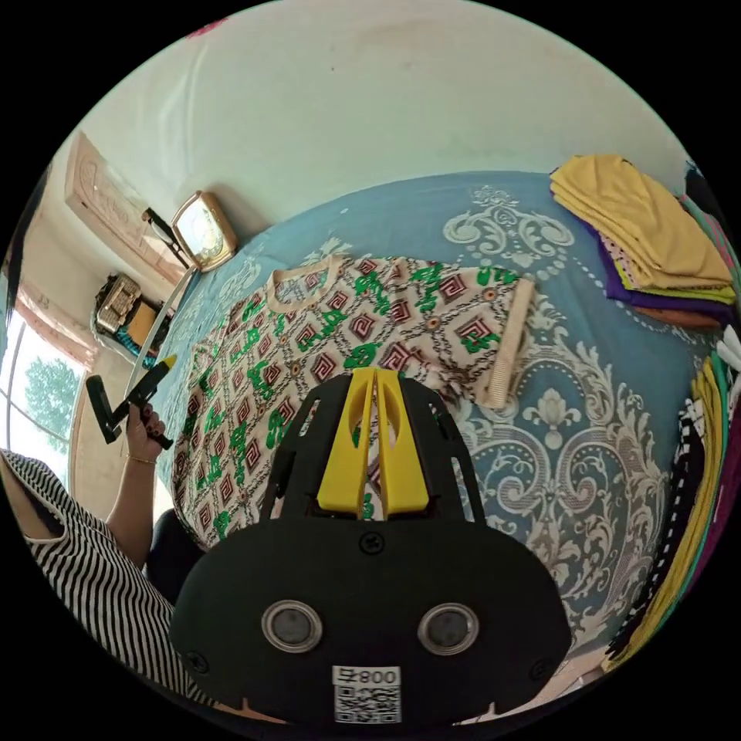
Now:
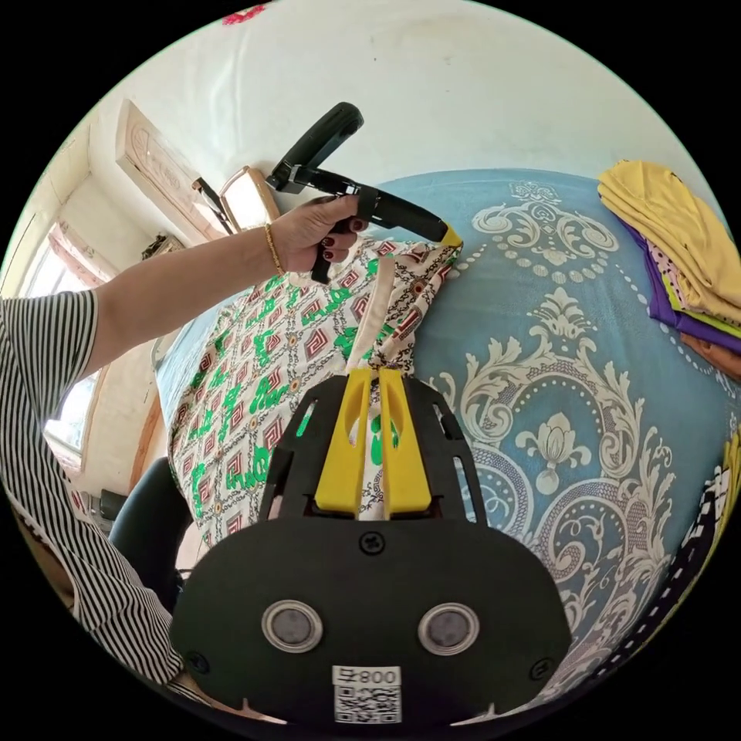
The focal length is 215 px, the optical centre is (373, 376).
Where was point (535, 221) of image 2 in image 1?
[499, 226]
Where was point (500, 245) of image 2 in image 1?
[474, 254]
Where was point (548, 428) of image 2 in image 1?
[544, 401]
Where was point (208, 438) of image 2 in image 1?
[224, 482]
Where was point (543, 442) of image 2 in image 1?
[543, 412]
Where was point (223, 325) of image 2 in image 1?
[202, 362]
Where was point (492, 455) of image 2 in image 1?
[510, 430]
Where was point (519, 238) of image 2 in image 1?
[489, 246]
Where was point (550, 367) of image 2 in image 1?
[537, 356]
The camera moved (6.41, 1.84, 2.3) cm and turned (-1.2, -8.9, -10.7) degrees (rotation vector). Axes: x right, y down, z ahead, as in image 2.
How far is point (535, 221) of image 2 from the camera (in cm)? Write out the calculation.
Match in image 1: (499, 226)
Lens distortion: too large to triangulate
Depth ≈ 24.3 cm
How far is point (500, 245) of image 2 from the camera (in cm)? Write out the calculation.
Match in image 1: (474, 254)
Lens distortion: too large to triangulate
Depth ≈ 25.0 cm
